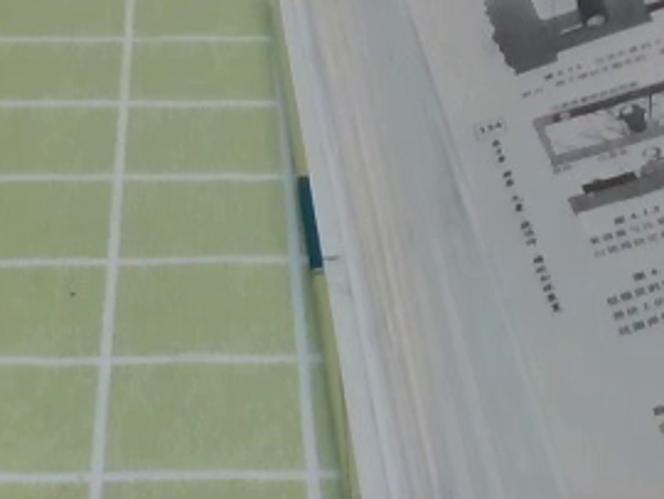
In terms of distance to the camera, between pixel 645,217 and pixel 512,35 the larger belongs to pixel 512,35.
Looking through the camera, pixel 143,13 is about 547 millimeters away.
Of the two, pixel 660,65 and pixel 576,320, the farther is pixel 660,65.
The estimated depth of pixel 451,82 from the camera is 487 millimeters.
